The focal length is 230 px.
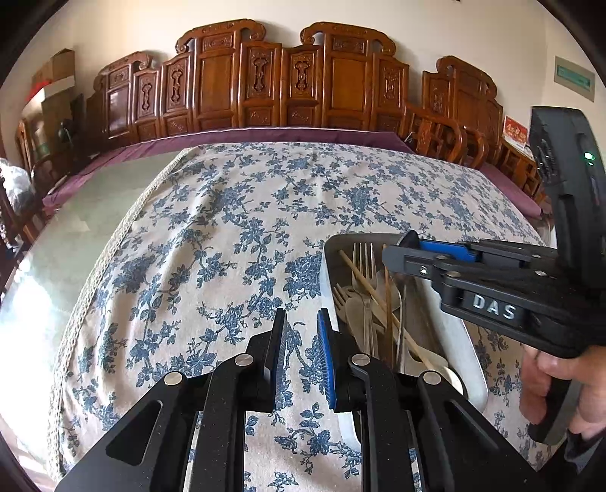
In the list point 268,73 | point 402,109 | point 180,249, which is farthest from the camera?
point 402,109

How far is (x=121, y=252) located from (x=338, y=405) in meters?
0.36

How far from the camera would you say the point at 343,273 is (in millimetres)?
246

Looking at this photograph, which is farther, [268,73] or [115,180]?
[268,73]

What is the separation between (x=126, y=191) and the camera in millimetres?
405

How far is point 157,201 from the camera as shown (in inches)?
14.67

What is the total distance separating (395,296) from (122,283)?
1.102 ft

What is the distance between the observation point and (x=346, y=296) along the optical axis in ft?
0.72

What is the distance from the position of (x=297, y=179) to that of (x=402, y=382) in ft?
1.35

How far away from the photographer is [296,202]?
1.229ft

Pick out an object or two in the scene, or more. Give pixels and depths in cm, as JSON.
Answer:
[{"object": "blue-flowered tablecloth", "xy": [212, 235], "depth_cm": 31.2}]

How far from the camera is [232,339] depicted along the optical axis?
21.1 cm

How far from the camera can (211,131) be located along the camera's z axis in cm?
104.2

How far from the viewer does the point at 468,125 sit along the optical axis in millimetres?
1021

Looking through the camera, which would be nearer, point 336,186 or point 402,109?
point 336,186

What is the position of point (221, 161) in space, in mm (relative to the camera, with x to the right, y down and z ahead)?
(-184, -217, 474)

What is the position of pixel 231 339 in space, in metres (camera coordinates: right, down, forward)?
(-0.070, 0.080, 0.211)

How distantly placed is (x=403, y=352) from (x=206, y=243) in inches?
10.81
